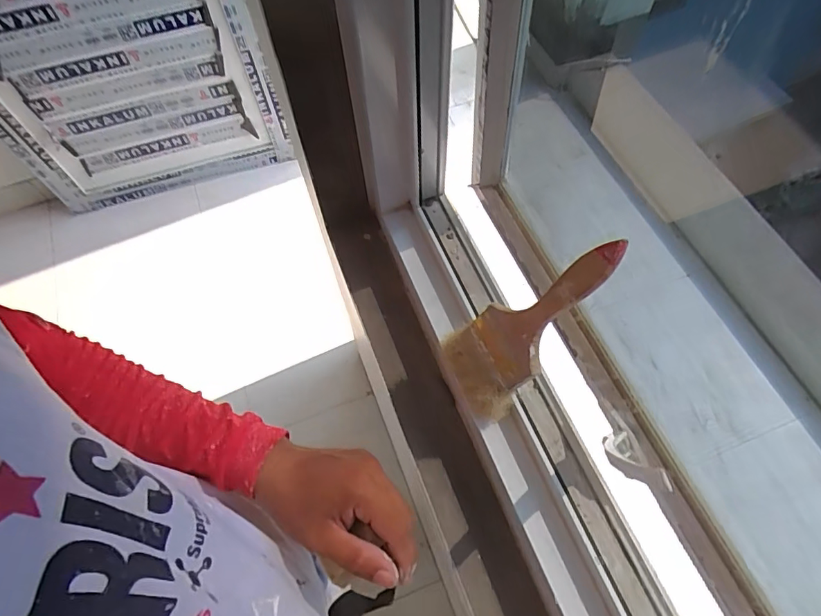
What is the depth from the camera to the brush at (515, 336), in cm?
38.4
